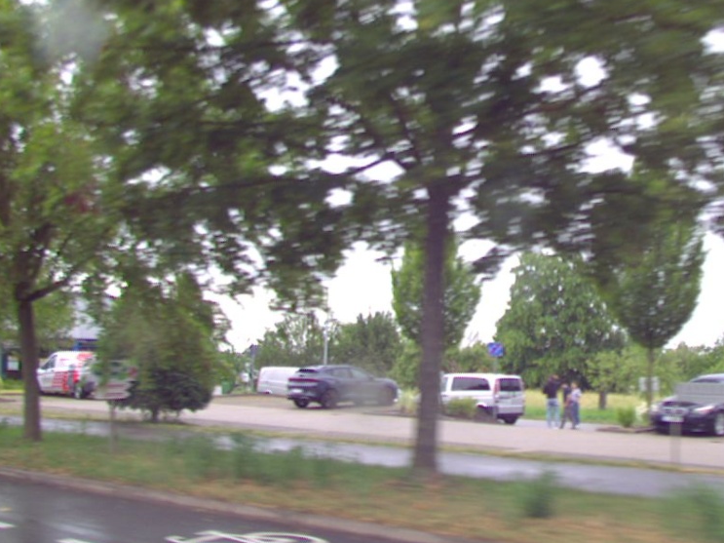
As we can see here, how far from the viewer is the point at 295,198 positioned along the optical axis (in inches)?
399

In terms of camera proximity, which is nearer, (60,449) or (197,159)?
(197,159)

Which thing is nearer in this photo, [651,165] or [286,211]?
[651,165]

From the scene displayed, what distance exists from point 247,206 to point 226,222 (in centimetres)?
59

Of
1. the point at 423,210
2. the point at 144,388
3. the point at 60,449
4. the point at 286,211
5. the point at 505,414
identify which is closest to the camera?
the point at 423,210

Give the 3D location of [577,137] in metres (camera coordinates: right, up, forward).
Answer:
(2.37, 1.42, 10.57)

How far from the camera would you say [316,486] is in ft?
30.9

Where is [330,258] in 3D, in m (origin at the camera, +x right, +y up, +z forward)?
(-0.33, 0.13, 11.08)

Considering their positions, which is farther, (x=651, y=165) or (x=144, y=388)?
(x=144, y=388)

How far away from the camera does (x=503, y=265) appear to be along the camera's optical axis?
36.0ft

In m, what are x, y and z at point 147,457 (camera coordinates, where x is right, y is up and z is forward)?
(-2.84, -2.44, 13.27)

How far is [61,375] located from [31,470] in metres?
29.7

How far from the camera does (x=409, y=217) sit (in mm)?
12102

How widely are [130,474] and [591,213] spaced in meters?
6.21

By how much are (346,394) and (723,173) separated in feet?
80.8

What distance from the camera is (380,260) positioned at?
11029 mm

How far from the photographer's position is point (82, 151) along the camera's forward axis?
1226 centimetres

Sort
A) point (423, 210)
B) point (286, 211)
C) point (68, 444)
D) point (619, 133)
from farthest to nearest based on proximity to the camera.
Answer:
point (68, 444), point (286, 211), point (423, 210), point (619, 133)

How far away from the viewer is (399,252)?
41.3 ft

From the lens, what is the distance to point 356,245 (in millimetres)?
10945

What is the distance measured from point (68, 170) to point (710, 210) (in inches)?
290

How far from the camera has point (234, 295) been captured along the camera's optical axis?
461 inches

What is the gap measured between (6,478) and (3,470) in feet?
1.45
